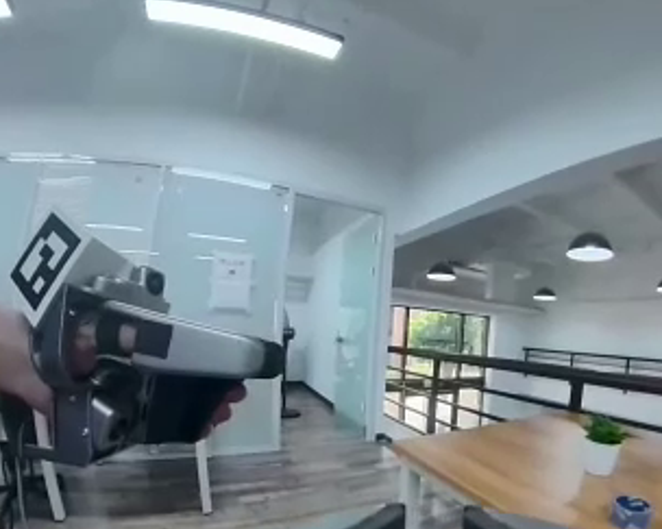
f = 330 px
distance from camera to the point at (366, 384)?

3.26 metres

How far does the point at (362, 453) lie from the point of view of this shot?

2.70 metres

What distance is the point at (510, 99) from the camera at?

2.23 metres

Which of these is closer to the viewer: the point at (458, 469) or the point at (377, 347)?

the point at (458, 469)

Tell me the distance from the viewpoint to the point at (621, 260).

5.05 metres

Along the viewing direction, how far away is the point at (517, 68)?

2.21 metres

